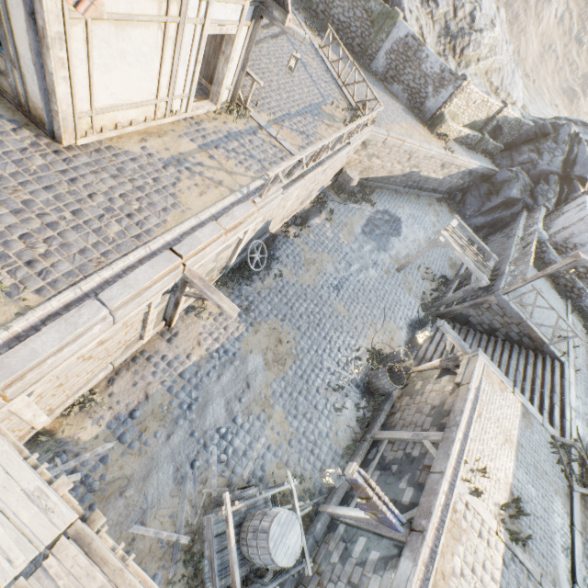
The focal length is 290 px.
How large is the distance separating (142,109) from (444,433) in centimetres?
1152

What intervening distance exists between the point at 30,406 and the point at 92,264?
8.65ft

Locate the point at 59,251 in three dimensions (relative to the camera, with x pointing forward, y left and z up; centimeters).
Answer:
(531, 424, 77)

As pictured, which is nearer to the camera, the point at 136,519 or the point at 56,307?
the point at 56,307

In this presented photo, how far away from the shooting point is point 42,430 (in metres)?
6.42

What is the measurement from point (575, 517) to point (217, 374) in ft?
35.8

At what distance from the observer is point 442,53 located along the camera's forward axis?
22891 millimetres

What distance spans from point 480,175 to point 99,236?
27.0 meters

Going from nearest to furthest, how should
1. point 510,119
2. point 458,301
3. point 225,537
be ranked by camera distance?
point 225,537 < point 458,301 < point 510,119

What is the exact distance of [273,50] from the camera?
14.4 metres

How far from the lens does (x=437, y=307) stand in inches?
613

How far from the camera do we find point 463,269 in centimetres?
1909

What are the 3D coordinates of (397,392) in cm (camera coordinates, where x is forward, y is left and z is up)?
(1135, -399, -381)

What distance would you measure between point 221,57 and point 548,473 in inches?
616

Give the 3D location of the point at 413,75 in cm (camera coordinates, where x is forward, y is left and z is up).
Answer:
(1969, -803, 1461)

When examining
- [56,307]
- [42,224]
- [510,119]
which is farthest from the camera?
[510,119]

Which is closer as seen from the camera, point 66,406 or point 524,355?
point 66,406

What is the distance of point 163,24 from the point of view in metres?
6.23

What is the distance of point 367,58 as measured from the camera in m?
20.2

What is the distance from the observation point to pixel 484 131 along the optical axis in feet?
76.5

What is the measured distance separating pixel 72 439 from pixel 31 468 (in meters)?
3.57

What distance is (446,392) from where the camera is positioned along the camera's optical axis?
381 inches

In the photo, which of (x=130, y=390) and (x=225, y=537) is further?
(x=130, y=390)
